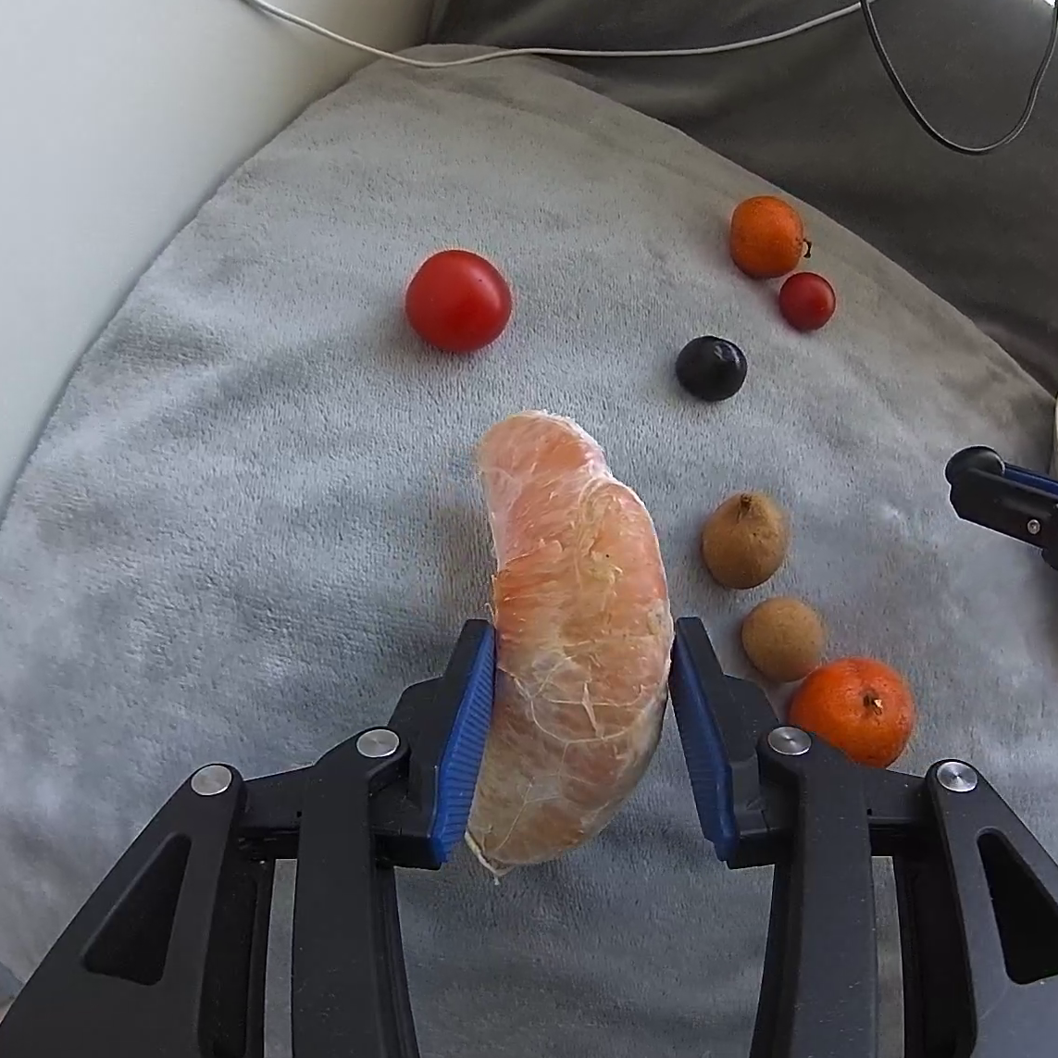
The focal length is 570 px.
Prompt: If a cursor that belongs on the tan oval fruit at pixel (745,538) sat on the peeled pomelo segment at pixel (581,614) instead, which way would it be off, left or right?
Response: left

Prompt: Moving rightward in the image from the tan oval fruit at pixel (745,538), is the gripper heading toward or away from the cherry tomato at pixel (457,300)?
Response: away from

Prompt: If a scanner read this picture from top to bottom, which of the dark fruit at pixel (710,363) or the peeled pomelo segment would get scanned first?
Response: the dark fruit

Prompt: In the OpenGL convention, where the camera looks down the negative z axis, which object has a z value nearer to zero, the tan oval fruit at pixel (745,538) or the peeled pomelo segment?
Response: the peeled pomelo segment

Prompt: Suppose someone pokes the dark fruit at pixel (710,363) so it slides left in the picture; does it go away from the centre or toward the centre of the frame?
Response: toward the centre

